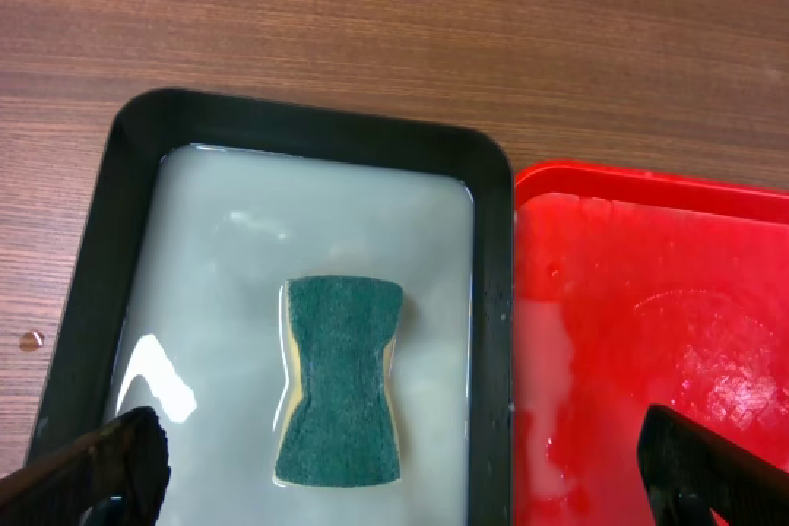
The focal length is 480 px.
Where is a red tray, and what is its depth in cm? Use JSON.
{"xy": [691, 279], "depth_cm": 27.6}
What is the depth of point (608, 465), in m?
0.241
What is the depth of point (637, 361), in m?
0.258
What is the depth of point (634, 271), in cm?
27.2
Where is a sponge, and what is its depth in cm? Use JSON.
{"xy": [338, 447], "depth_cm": 19.7}
